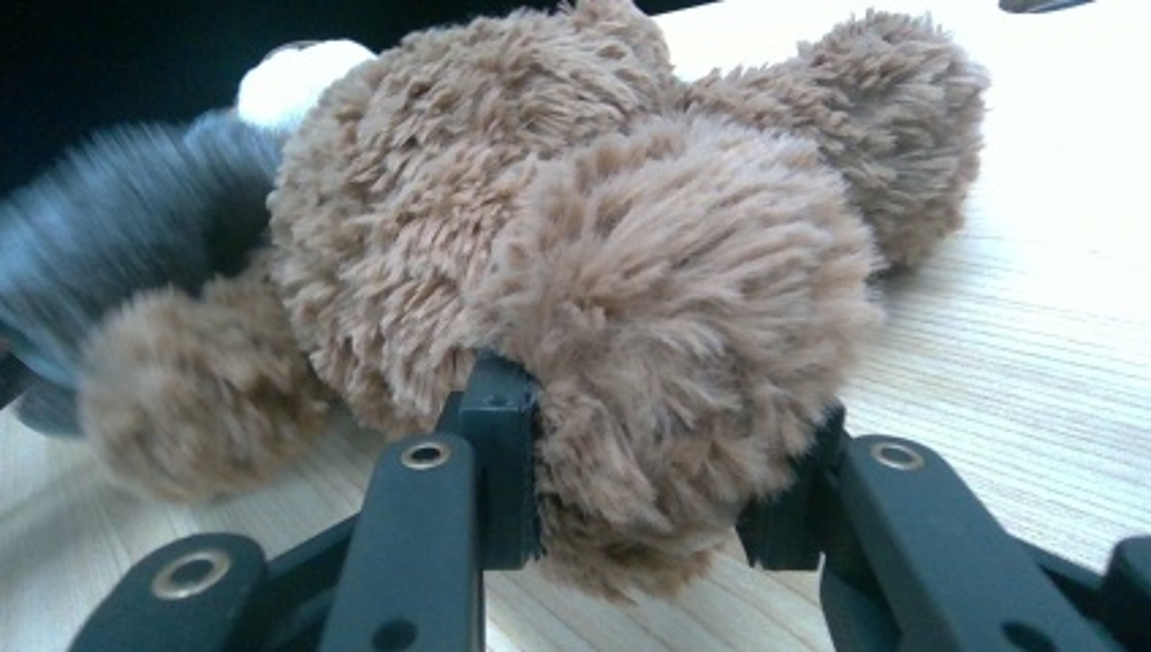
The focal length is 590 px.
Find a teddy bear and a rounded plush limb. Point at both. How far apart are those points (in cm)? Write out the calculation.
Teddy bear: at (552, 207), depth ≈ 8.4 cm
Rounded plush limb: at (669, 294), depth ≈ 7.7 cm
Gap in the image plane ≈ 2.0 cm
Depth gap = 8.4 − 7.7 = 0.7 cm
Straight-line distance = √(gap in the image plane² + depth gap²) = √(2.0² + 0.7²) = 2.1 cm
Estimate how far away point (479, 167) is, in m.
0.106
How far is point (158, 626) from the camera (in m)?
0.049
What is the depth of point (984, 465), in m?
0.133
